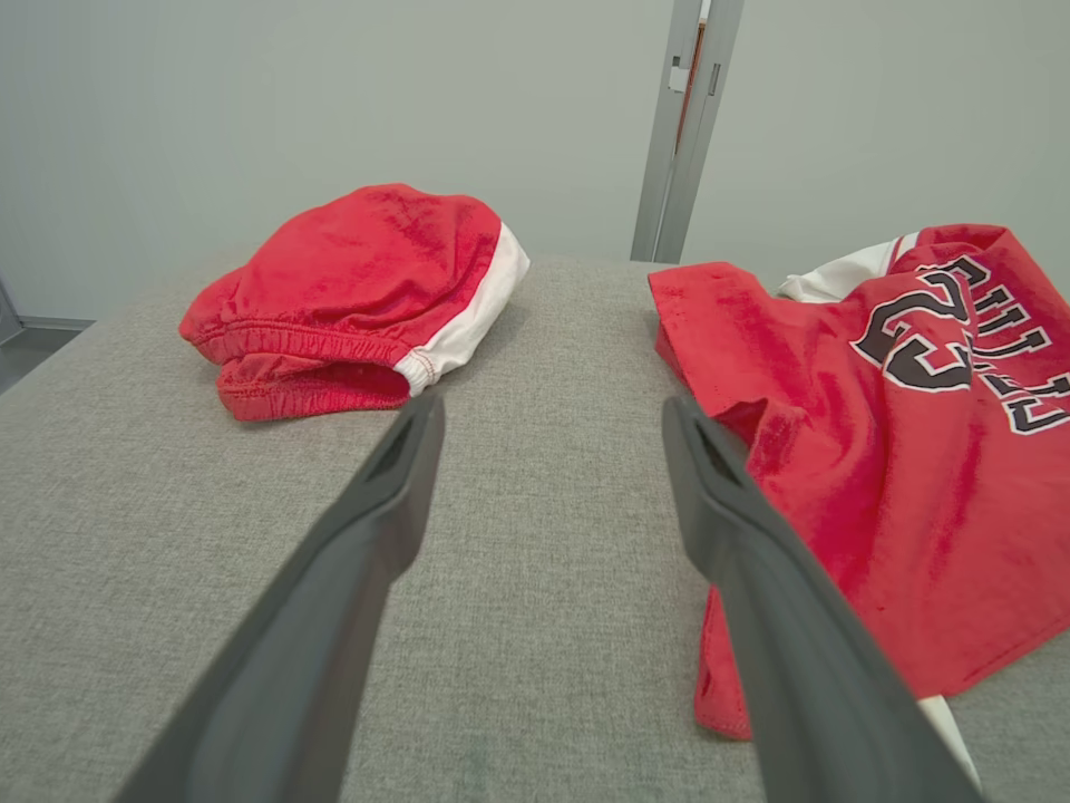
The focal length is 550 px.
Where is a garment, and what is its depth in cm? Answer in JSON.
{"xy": [360, 305], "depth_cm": 27.1}
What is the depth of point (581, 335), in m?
0.337
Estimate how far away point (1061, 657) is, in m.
0.192
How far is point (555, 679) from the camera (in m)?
0.178
